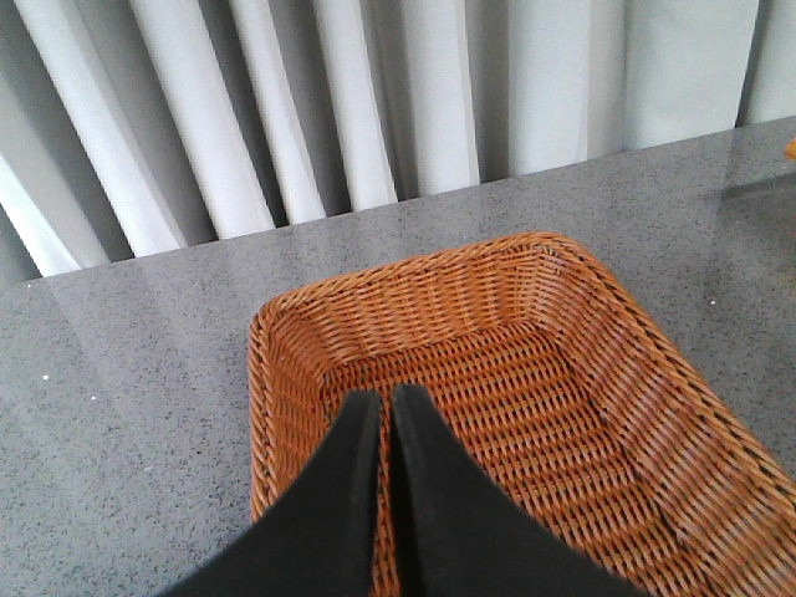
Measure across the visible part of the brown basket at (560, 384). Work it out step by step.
Actual span: about 29.4 cm
Opposite edges: (250, 347), (761, 444)
Apparent span = sqrt((761 - 250)^2 + (444 - 347)^2) = 520 px
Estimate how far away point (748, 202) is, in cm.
57.8
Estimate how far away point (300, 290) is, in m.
0.445
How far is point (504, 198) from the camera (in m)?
0.646
